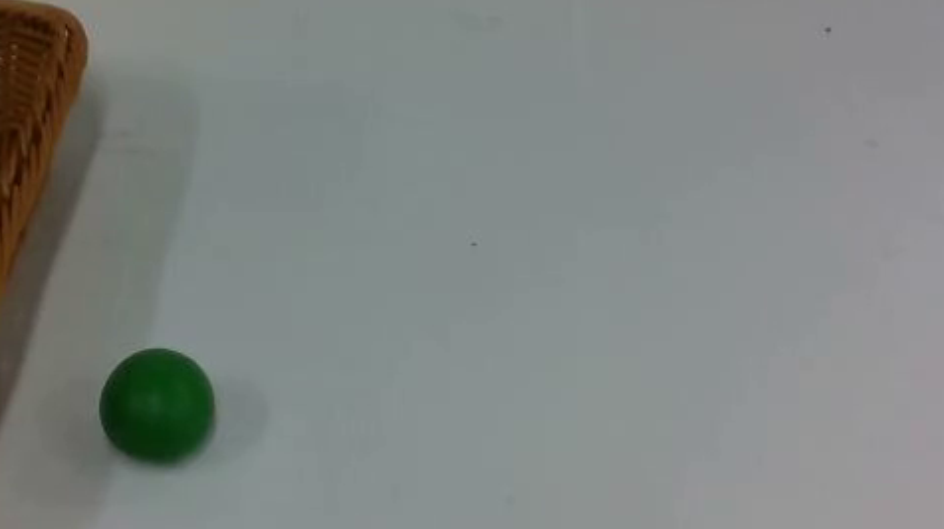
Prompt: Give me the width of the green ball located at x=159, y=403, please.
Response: About 4.3cm.

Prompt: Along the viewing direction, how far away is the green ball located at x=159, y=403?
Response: About 44.4cm.

